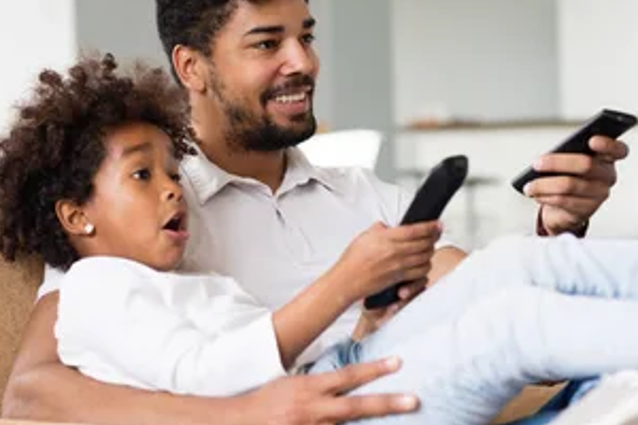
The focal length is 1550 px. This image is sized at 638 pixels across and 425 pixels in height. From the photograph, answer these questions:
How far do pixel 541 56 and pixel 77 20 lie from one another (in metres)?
3.34

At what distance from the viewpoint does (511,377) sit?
140 cm

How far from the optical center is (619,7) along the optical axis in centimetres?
825

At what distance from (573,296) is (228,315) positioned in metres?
0.47

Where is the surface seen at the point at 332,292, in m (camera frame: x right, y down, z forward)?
(0.01, 0.08, 1.57)

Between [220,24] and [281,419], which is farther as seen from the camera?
[220,24]

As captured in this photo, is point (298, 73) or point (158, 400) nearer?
point (158, 400)

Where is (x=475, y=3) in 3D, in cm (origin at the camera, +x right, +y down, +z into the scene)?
(105, -141, 1052)

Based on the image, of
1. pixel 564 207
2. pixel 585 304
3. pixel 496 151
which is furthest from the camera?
pixel 496 151

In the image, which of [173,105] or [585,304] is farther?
[173,105]

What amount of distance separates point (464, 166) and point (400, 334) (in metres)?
0.18

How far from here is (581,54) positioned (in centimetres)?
845

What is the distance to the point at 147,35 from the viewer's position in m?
8.76

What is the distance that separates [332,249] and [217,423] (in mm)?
605

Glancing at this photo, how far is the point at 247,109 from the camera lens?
2.12 m

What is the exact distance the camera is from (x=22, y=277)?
6.48 ft

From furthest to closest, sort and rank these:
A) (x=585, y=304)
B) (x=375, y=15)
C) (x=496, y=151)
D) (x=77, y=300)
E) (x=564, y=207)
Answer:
(x=375, y=15)
(x=496, y=151)
(x=564, y=207)
(x=77, y=300)
(x=585, y=304)

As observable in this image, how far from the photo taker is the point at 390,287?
170 centimetres

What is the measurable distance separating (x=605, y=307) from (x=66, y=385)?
2.04 feet

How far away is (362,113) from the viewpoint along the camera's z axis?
395 inches

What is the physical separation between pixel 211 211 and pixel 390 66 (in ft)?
26.6

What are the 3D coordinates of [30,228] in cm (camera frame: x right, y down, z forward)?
(-36, 2, 193)

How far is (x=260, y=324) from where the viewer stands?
160cm
